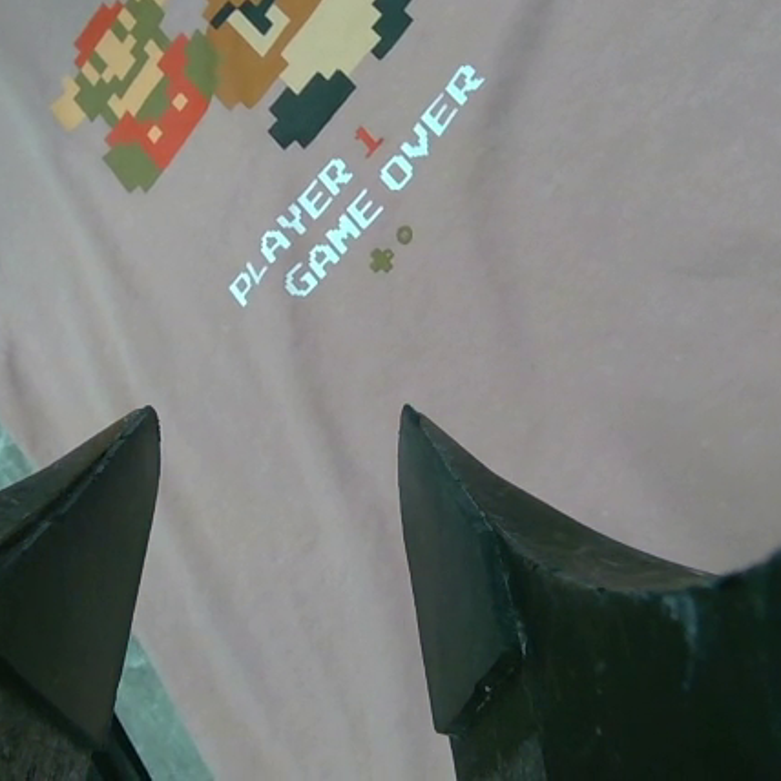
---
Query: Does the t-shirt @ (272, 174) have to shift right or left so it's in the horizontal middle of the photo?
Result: right
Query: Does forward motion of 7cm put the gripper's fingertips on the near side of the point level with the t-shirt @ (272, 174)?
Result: Yes.
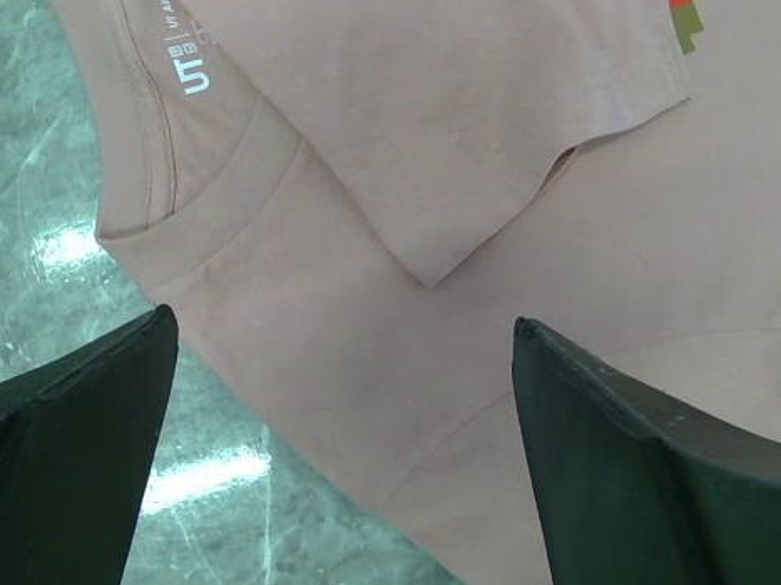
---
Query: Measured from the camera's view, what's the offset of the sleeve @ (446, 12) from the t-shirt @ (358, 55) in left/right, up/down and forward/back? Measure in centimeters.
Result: 3.6 right / 1.8 up / 0.2 forward
